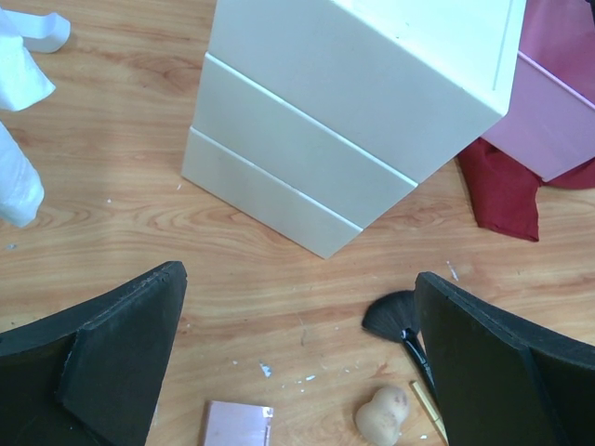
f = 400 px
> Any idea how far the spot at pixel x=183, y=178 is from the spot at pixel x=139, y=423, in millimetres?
Around 313 millimetres.
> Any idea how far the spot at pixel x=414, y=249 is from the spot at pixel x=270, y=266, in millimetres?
Around 177 millimetres.
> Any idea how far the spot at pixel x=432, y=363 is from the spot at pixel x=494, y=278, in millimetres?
Around 413 millimetres.
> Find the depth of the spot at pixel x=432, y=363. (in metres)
0.127 metres.
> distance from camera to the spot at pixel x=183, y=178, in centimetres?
It's 39.9 centimetres away.
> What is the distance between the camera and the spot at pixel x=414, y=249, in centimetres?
46.3 centimetres or so.
